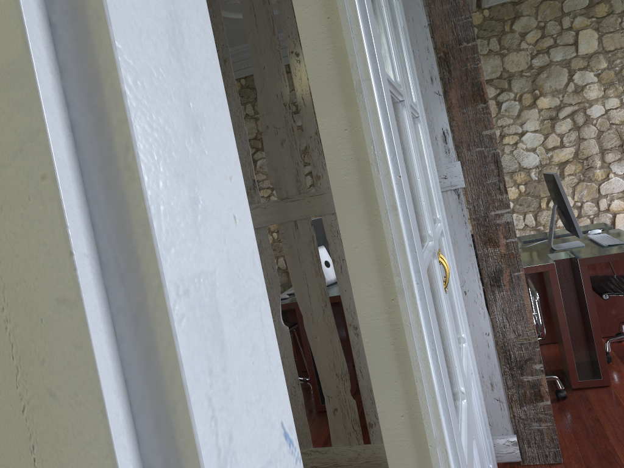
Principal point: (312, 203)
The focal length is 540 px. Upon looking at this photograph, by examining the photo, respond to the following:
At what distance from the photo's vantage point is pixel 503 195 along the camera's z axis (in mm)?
2366

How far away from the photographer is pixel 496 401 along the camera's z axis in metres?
2.44

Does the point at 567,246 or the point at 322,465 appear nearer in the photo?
the point at 322,465

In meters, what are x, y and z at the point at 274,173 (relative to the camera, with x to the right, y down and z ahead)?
(-0.18, -0.15, 2.66)

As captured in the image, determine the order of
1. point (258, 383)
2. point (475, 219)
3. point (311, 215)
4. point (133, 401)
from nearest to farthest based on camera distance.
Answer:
point (133, 401) < point (258, 383) < point (475, 219) < point (311, 215)

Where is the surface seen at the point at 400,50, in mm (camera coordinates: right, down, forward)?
(317, -547, 1928)

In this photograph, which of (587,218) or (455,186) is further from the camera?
(587,218)

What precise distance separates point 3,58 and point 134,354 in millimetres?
120

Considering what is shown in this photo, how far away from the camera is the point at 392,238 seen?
3.19 feet

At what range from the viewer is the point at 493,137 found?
2.36 m

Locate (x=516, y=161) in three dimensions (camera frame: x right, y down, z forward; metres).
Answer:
(1.91, -0.40, 5.04)

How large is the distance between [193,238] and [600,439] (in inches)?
113

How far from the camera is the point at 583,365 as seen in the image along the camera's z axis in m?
3.26

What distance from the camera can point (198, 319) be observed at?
0.22 m

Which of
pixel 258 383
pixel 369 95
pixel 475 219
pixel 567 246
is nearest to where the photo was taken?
pixel 258 383

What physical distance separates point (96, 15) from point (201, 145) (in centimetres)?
7

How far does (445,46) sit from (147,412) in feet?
7.91

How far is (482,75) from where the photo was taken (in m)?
2.36

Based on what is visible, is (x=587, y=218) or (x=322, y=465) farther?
(x=587, y=218)

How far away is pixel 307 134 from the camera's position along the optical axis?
2599 mm

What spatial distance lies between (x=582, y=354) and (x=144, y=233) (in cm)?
367

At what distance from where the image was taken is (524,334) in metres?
2.38

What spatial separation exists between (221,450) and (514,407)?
2523 millimetres
